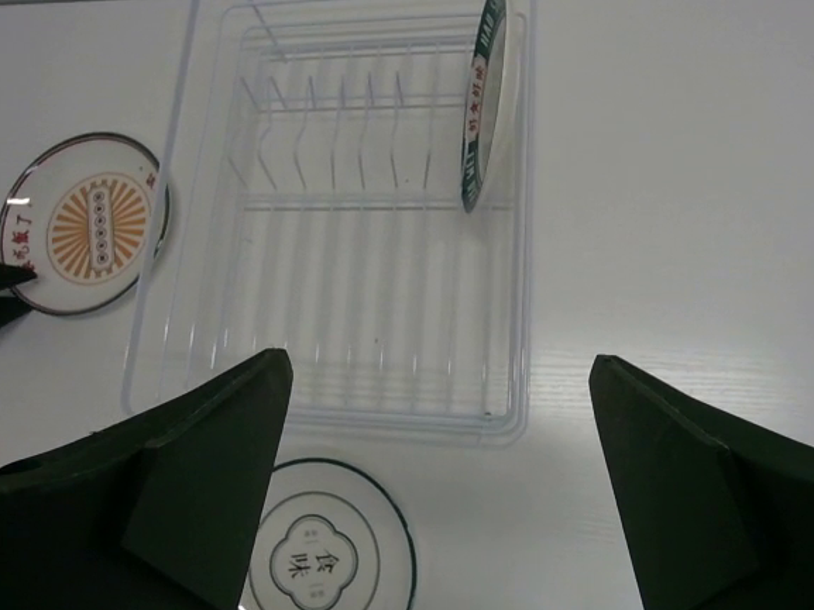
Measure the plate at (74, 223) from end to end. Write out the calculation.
True span ≈ 20.0 cm
Edges: (25, 300), (139, 144)
Apparent span = √((139 − 25)² + (300 − 144)²) = 193 px
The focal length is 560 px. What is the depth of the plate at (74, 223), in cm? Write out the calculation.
Distance from the camera = focal length × true span ÷ apparent span = 560 × 20.0 ÷ 193 = 58.0 cm
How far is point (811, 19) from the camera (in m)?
0.520
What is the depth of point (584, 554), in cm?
44.7
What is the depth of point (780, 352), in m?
0.459
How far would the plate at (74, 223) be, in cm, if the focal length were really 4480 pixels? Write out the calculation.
Distance from the camera = focal length × true span ÷ apparent span = 4480 × 20.0 ÷ 193 = 464.2 cm
